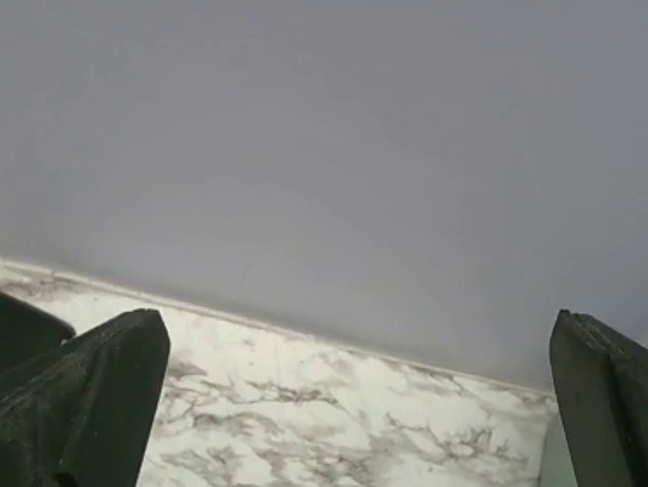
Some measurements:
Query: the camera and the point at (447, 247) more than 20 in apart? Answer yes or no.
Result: Yes.
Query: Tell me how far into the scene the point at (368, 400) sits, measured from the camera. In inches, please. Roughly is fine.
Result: Approximately 29 in.
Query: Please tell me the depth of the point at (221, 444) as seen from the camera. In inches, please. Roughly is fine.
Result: Approximately 24 in.
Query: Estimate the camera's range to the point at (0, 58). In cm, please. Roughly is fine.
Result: Approximately 52 cm.
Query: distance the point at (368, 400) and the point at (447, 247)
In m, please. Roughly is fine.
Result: Approximately 0.19 m.
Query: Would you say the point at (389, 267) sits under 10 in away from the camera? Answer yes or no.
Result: No.
